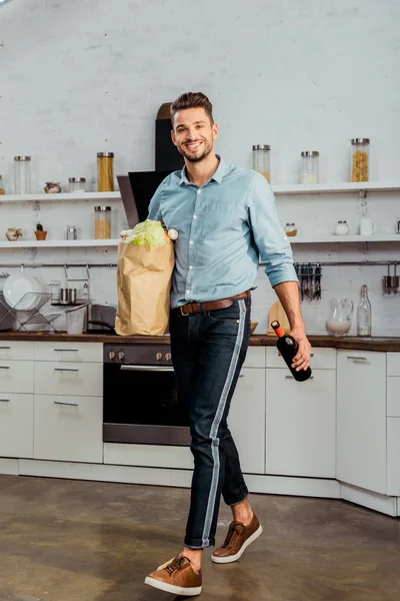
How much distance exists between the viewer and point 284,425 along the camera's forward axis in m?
4.11

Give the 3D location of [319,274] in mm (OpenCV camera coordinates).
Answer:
(730, -156, 4645)

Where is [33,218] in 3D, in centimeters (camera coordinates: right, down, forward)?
(-117, -57, 534)

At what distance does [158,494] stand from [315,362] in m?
1.11

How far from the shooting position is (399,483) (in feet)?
12.0

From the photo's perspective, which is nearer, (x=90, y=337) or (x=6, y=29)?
(x=90, y=337)

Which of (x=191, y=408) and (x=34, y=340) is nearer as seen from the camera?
(x=191, y=408)

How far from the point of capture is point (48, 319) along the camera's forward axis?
5.15 metres

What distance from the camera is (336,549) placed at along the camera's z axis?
10.4 ft

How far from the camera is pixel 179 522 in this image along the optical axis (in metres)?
3.55

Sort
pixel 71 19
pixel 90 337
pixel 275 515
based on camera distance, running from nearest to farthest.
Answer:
pixel 275 515, pixel 90 337, pixel 71 19

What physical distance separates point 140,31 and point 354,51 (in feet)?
4.70

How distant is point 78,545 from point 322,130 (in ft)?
9.56

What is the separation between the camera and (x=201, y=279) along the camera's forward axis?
2.66m

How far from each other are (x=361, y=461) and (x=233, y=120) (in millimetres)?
2321

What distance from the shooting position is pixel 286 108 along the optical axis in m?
4.82

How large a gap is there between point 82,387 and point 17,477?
2.28ft

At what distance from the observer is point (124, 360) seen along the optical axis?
4.36 m

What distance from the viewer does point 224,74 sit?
4934 millimetres

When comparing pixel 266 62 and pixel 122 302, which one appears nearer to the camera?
pixel 122 302

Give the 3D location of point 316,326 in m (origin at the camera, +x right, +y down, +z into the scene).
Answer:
(0.73, 0.16, 4.74)

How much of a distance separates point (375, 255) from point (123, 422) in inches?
71.9

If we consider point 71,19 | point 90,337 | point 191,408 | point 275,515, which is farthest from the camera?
point 71,19
